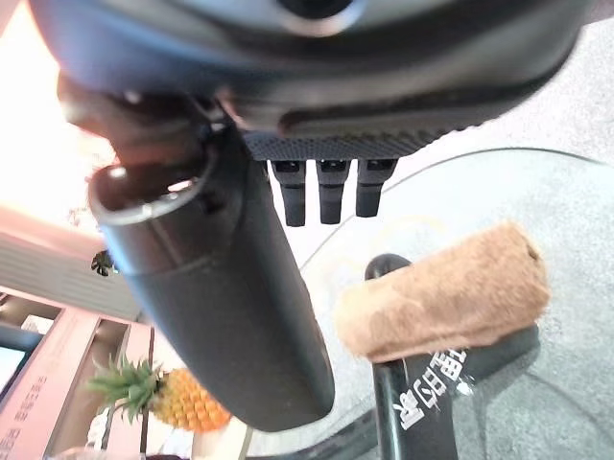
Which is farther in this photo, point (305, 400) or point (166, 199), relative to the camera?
point (305, 400)

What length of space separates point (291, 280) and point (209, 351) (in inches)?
0.98

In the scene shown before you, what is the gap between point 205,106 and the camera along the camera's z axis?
0.050 m

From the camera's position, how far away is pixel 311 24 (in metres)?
0.039

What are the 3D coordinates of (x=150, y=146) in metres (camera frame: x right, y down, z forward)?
(-0.027, -0.016, 0.049)

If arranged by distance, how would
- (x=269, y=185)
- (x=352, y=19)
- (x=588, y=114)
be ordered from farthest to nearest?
(x=588, y=114) > (x=269, y=185) > (x=352, y=19)

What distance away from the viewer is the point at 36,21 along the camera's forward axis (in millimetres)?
36

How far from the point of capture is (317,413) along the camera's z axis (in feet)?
0.309

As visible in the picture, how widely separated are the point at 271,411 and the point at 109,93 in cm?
8.6

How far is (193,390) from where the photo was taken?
45.6cm

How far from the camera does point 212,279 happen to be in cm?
5.6

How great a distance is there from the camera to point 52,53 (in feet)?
0.127

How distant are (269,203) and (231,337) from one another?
3.1cm

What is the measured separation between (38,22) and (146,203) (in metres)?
0.026

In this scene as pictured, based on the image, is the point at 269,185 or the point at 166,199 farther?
the point at 269,185

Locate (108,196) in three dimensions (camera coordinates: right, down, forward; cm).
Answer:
(-3.5, -0.8, 5.1)

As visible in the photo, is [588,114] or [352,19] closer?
[352,19]

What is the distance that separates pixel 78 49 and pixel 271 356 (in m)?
0.068

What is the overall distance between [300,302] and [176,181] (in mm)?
43

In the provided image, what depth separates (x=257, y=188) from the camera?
0.062 m

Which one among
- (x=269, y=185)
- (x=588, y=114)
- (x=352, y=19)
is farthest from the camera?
(x=588, y=114)

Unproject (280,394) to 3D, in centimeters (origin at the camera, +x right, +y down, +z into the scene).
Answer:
(-0.7, 4.4, 8.2)

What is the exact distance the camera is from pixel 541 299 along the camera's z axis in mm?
203
